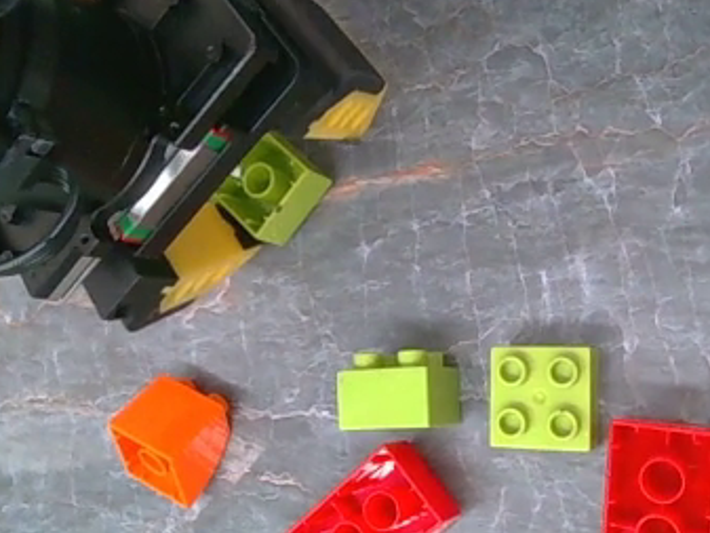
teleop here, will the orange lego @ (169, 435) fit between the pads at 20 mm open?
(1) No (2) Yes
1
depth from camera for the green square brick @ (272, 190)
(1) 176 mm (2) 294 mm (3) 492 mm
2
